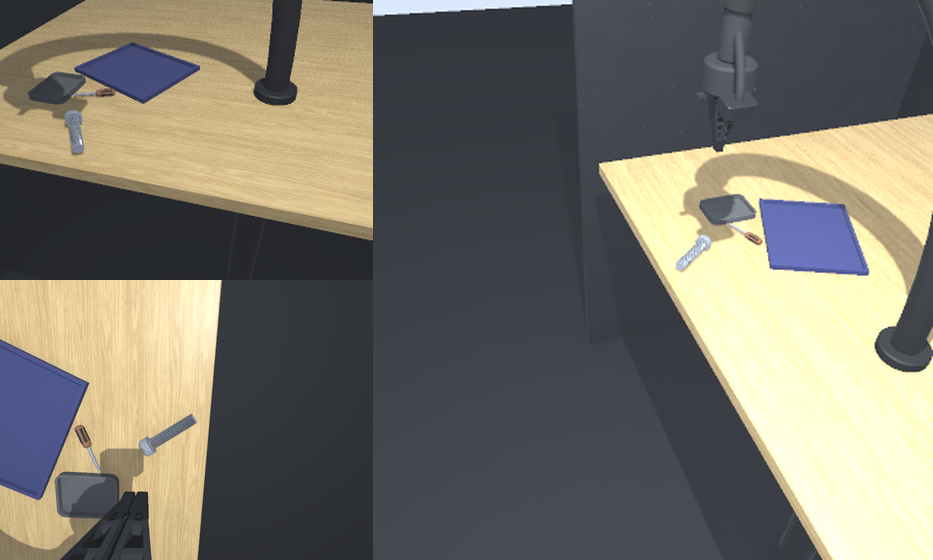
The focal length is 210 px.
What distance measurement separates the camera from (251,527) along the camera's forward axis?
136.7 centimetres

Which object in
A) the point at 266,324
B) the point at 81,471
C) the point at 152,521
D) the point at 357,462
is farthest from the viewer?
the point at 357,462

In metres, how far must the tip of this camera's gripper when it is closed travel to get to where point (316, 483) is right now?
1.511

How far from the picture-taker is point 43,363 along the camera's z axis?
0.326 meters

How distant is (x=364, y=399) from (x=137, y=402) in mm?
1391

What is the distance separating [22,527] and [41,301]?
406 mm

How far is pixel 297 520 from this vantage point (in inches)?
53.67

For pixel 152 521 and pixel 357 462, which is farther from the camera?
pixel 357 462

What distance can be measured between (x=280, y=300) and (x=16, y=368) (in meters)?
1.182

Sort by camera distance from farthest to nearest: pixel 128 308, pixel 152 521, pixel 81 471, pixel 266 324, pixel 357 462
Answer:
pixel 357 462
pixel 266 324
pixel 152 521
pixel 81 471
pixel 128 308

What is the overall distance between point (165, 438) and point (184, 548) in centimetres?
24.3

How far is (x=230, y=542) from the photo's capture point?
4.558 ft

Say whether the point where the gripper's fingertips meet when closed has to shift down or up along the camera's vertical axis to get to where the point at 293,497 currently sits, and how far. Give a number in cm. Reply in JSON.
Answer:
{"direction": "down", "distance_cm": 44.8}

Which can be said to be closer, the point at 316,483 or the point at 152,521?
the point at 152,521

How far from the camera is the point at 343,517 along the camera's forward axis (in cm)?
136.6

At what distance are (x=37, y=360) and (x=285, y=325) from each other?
45.46 inches

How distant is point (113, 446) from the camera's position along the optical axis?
1.214 feet

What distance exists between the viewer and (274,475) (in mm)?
1289

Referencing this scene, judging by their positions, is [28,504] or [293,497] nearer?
[28,504]

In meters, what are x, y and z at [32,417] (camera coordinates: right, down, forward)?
(-0.260, -0.003, 0.353)

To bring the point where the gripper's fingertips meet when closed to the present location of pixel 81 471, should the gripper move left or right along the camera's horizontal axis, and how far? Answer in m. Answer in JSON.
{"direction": "left", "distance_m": 0.165}

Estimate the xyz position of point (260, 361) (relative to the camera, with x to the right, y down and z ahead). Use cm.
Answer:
(40.5, -31.9, 113.7)

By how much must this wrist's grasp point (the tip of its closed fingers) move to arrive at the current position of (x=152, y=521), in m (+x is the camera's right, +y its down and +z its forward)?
(-0.041, 0.154, 0.301)

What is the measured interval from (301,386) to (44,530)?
1.265m

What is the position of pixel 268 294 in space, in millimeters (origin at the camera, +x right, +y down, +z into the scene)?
(418, -638, 1066)

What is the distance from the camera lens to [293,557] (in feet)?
4.683

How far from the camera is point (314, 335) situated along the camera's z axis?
3.653ft
